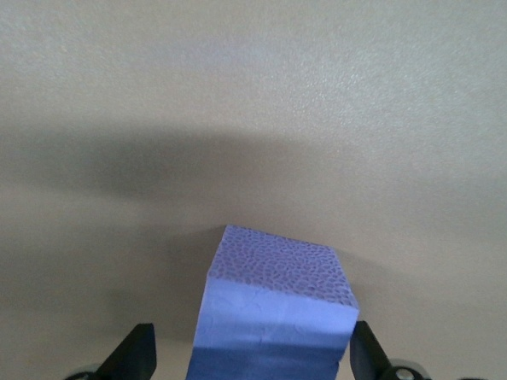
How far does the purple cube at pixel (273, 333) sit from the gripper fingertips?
4.5 centimeters

